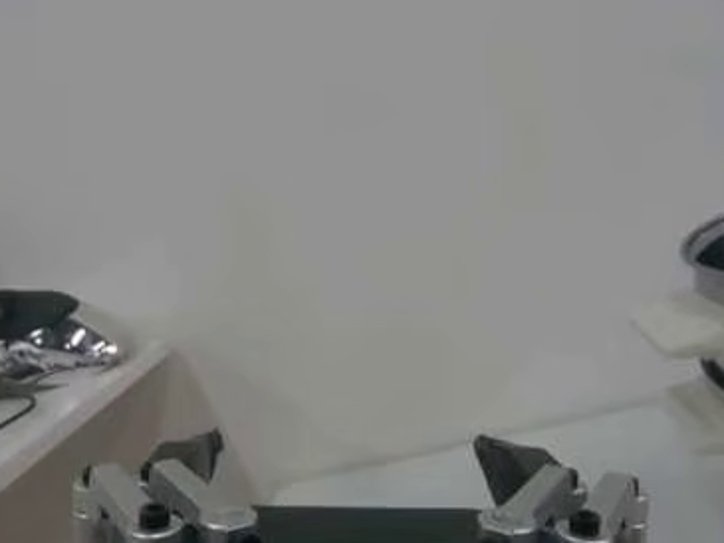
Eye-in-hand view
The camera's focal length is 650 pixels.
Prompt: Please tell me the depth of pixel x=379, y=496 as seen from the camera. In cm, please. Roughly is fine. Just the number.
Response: 69

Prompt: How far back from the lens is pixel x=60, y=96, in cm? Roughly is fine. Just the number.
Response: 73

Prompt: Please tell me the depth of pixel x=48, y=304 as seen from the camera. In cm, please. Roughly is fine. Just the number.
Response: 71

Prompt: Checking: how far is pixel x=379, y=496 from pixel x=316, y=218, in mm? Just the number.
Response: 307

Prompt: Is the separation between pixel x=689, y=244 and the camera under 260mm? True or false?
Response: false

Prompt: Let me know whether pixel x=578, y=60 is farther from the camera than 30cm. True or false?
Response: true

